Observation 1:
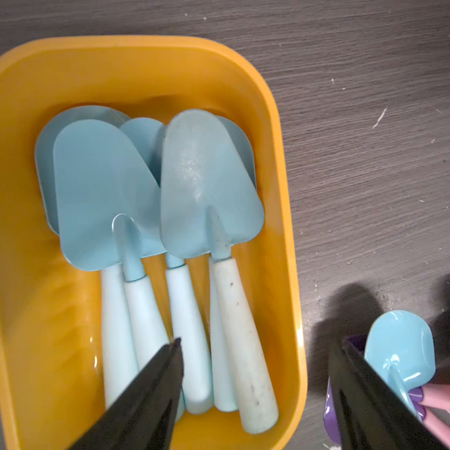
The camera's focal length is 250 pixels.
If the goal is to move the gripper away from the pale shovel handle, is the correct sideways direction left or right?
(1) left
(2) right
(2)
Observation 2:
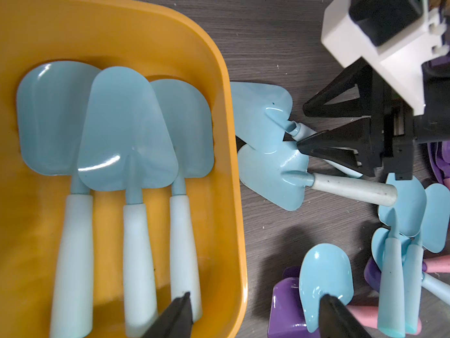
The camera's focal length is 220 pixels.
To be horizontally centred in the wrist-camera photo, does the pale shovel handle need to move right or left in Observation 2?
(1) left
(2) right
(1)
